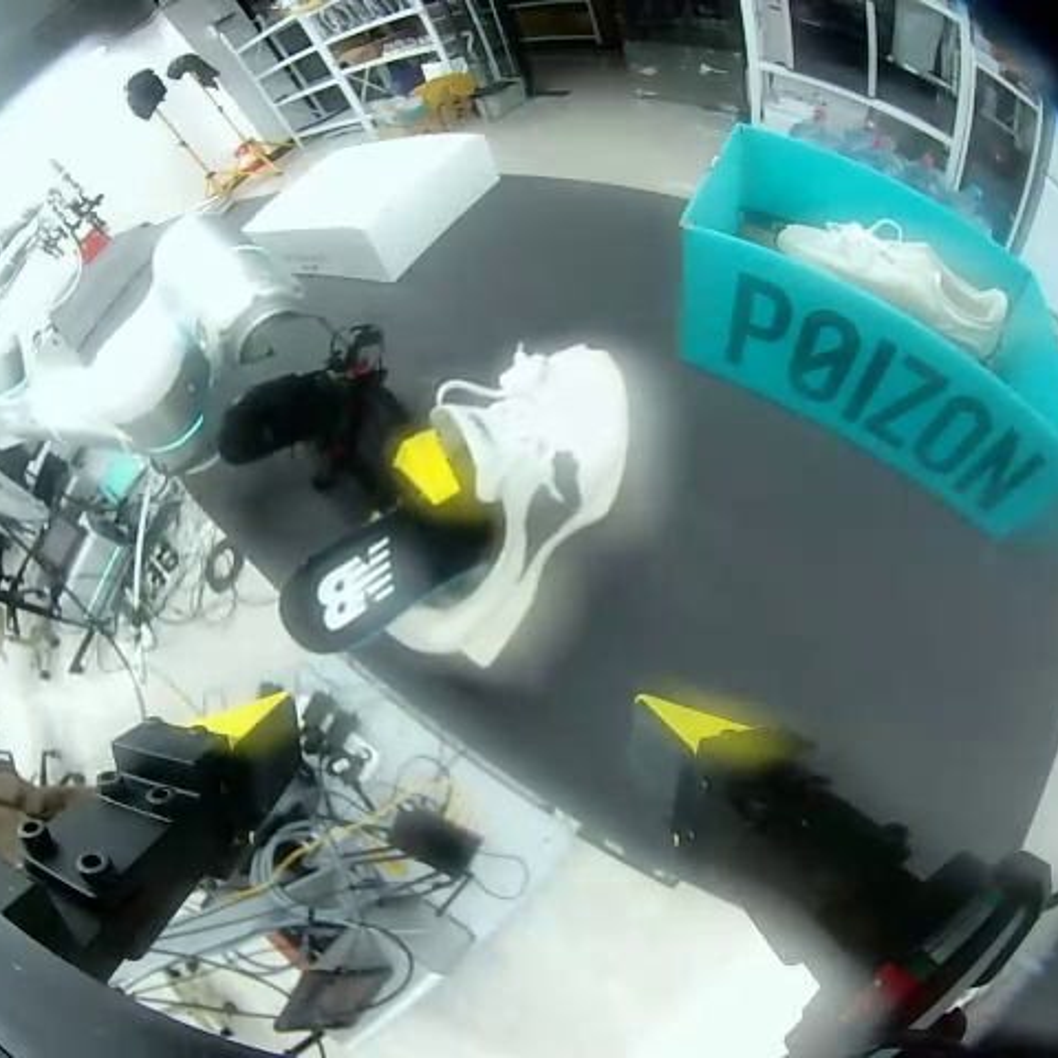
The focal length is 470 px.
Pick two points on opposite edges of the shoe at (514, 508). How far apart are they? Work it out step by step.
Real size ≈ 25.4 cm
Opposite edges: (483, 666), (544, 357)
Size in pixels = √((544 − 483)² + (666 − 357)²) = 315 px
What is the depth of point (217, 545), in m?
1.557
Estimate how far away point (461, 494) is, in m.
0.282
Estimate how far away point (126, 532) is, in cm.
165.1
